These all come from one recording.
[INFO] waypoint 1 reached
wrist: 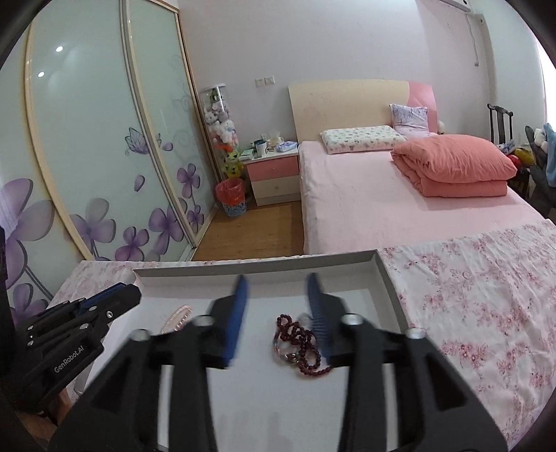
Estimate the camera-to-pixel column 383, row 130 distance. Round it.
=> 1.5 metres
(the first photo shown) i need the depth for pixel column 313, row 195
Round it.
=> 1.0 metres
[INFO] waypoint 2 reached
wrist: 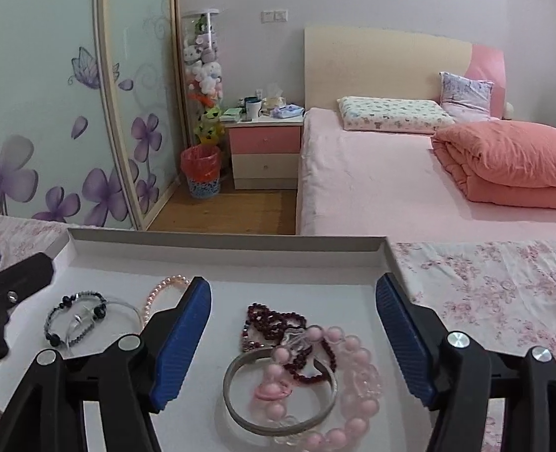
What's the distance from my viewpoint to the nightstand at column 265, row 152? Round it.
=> 1.8 metres
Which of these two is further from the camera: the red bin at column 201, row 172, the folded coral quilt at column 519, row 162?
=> the red bin
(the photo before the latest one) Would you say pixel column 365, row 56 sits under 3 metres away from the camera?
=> yes
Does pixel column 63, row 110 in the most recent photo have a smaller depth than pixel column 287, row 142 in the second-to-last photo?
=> yes
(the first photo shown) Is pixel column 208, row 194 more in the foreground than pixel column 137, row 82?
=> no
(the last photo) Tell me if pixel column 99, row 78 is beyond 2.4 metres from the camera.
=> no
